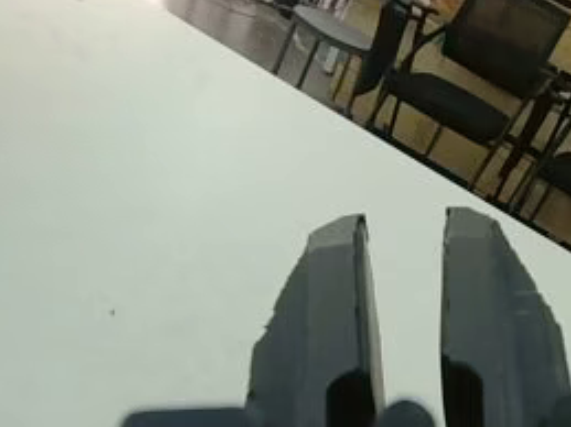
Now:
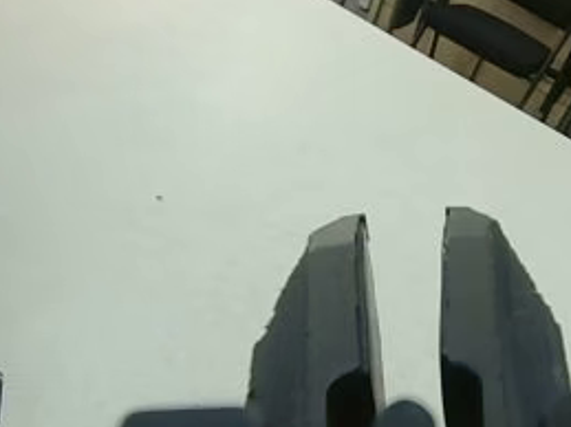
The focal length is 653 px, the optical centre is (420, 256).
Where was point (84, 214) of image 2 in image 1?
[33, 332]
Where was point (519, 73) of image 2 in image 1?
[478, 140]
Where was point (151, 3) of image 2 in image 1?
[112, 96]
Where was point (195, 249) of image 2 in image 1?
[145, 366]
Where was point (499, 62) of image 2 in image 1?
[459, 129]
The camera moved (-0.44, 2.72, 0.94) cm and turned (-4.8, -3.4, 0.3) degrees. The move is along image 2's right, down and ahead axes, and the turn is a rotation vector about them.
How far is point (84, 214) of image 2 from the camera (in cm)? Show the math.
Match in image 1: (33, 332)
Lens distortion: small
Without the rotation = (33, 332) rotated by (4.8, 3.4, -0.3) degrees = (86, 277)
Disparity in y = 277 - 214 = 63 px
Pixels from centre = 277 - 256 = 21 px
Depth = (focal length * move down - pixels from centre * move ahead) / disparity = (653 * 2.72 - 21 * 0.94) / 63 = (1776.16 - 19.74) / 63 = 1756.42 / 63 = 27.9 cm
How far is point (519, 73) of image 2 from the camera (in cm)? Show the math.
Match in image 1: (478, 140)
Lens distortion: small
Without the rotation = (478, 140) rotated by (4.8, 3.4, -0.3) degrees = (518, 81)
Disparity in y = 81 - 73 = 8 px, too small to triangulate
Estimated depth ~ 249.6 cm
